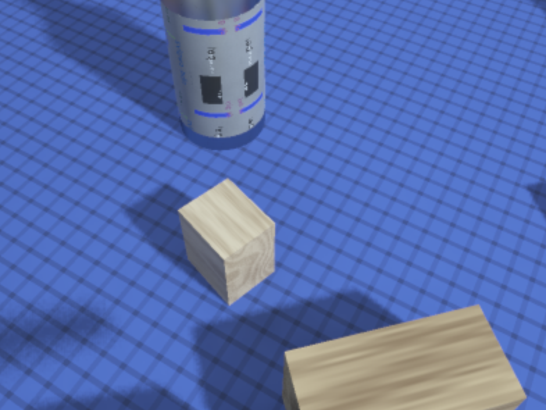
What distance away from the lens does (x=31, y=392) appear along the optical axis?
336 mm

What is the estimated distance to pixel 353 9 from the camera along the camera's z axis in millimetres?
558

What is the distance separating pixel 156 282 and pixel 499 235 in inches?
9.36

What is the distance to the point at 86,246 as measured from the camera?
0.393 m

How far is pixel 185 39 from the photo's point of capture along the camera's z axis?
364 millimetres

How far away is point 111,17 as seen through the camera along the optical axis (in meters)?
0.546

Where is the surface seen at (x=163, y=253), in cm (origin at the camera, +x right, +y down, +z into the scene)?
(-7.4, 3.2, 39.0)

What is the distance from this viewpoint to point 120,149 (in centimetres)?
44.5

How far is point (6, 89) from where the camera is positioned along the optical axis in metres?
0.484

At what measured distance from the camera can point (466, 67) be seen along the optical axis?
19.94 inches

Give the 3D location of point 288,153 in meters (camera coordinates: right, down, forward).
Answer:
(0.012, -0.040, 0.444)
